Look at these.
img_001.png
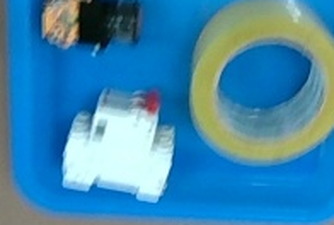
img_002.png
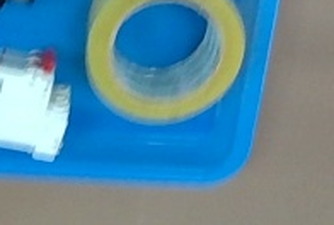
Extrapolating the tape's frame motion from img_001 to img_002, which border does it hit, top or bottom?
Top
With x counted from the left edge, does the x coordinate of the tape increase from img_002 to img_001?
Yes
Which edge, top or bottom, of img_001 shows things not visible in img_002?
Top
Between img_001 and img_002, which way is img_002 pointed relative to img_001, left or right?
Right
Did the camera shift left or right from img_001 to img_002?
Right
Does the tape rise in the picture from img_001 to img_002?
Yes
